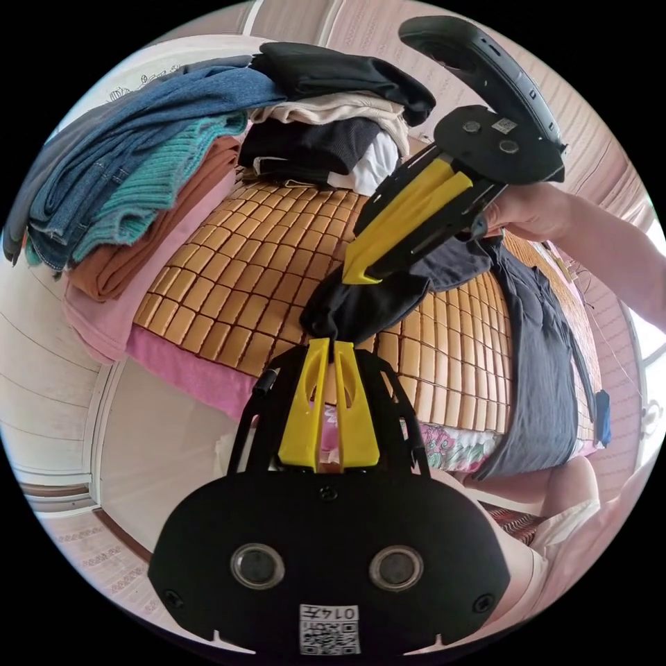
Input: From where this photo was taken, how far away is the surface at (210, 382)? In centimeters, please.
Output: 16.9
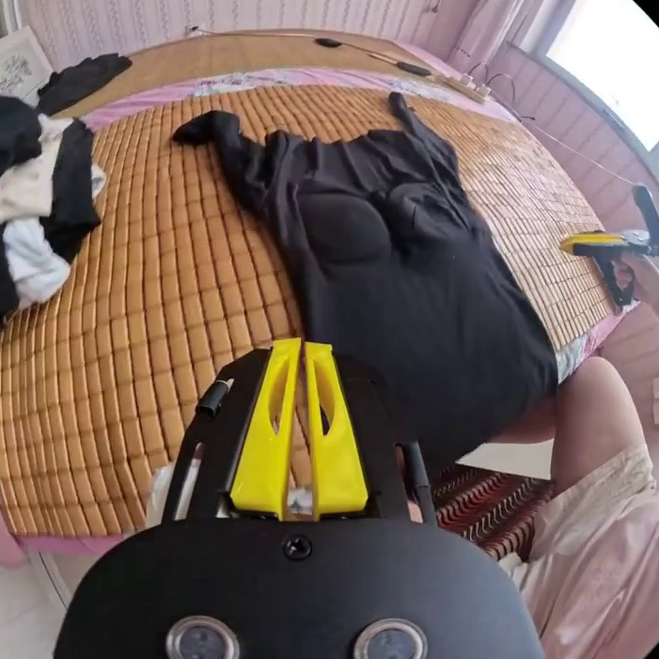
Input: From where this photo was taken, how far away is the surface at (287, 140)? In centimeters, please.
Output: 39.0
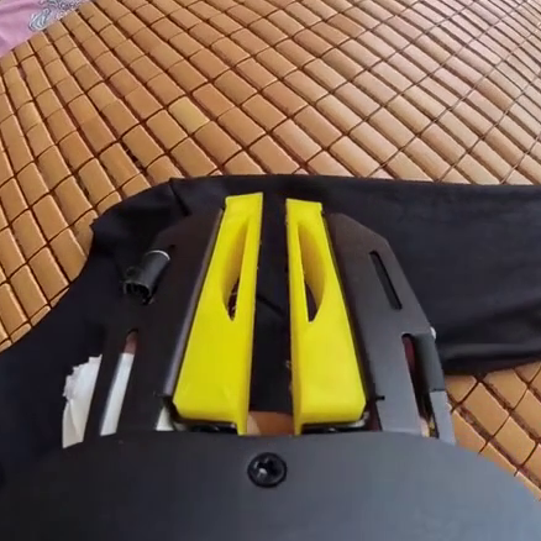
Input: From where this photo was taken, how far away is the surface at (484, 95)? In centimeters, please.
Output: 30.0
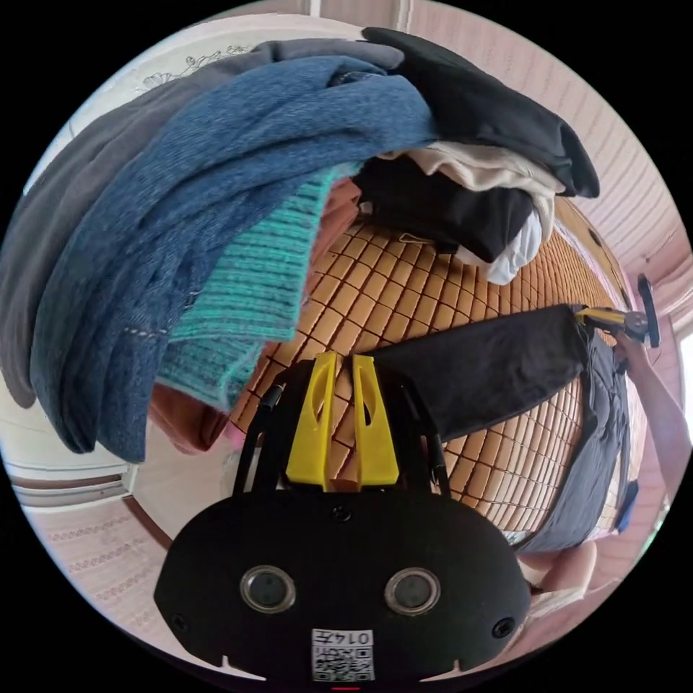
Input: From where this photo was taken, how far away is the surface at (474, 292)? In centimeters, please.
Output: 25.7
